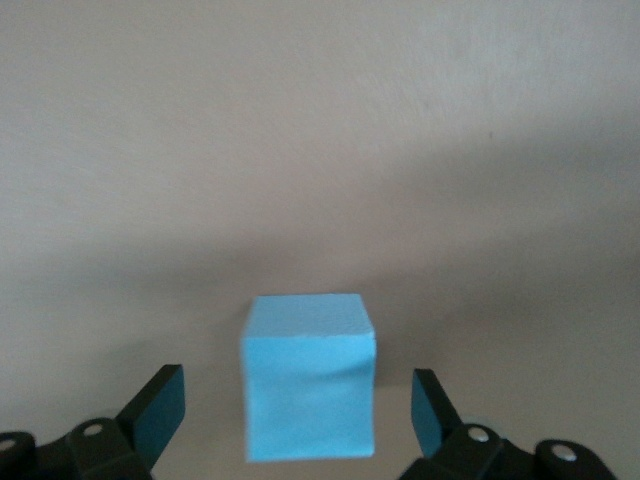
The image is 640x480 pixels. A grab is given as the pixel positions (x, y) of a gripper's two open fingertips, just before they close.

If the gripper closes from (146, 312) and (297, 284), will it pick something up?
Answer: No

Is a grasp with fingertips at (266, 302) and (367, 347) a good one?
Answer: No

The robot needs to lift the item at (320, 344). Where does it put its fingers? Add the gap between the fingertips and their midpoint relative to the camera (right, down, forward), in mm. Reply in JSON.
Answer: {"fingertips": [[232, 365], [388, 362]], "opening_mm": 73, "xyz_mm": [-6, 56, 182]}

